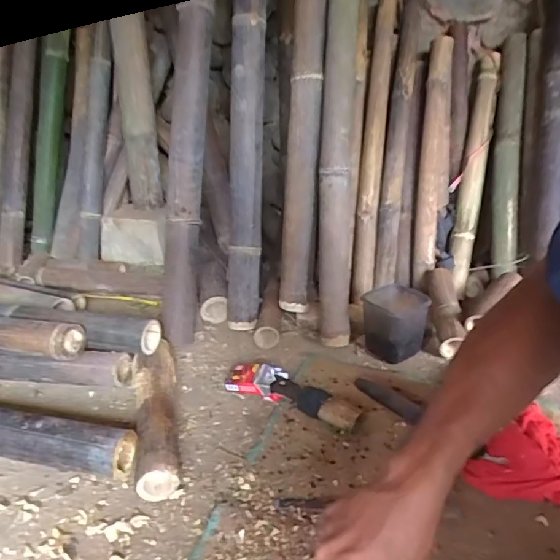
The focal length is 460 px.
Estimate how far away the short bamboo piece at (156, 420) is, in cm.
77.9
